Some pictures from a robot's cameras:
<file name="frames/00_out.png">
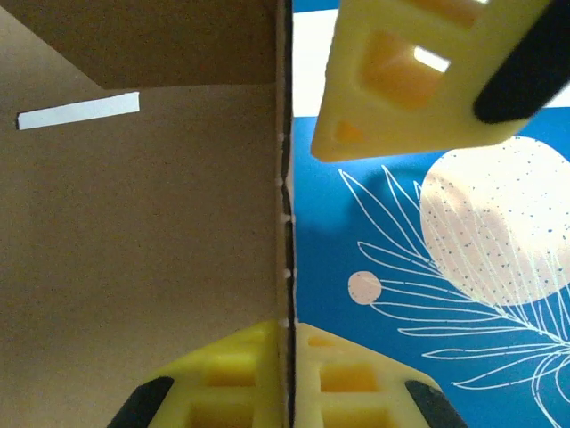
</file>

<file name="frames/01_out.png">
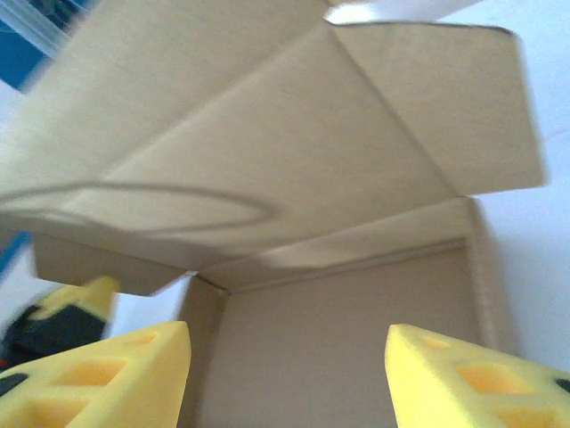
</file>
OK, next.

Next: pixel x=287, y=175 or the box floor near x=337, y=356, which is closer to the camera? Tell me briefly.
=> Looks like pixel x=287, y=175.
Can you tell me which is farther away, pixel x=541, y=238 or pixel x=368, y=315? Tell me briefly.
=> That's pixel x=368, y=315.
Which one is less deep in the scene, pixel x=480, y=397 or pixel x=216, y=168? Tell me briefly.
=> Looks like pixel x=480, y=397.
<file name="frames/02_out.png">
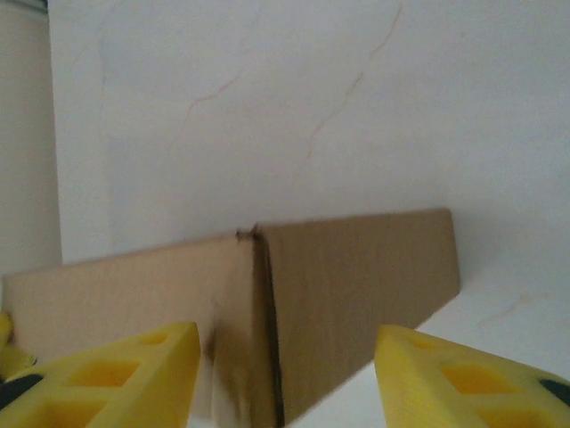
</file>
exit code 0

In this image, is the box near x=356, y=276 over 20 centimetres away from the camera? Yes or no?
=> No
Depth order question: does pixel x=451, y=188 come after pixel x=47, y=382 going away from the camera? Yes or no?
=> Yes
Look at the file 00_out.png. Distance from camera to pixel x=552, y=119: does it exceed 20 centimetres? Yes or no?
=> Yes
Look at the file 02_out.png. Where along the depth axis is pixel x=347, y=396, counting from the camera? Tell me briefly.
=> Looks like 25.9 centimetres.
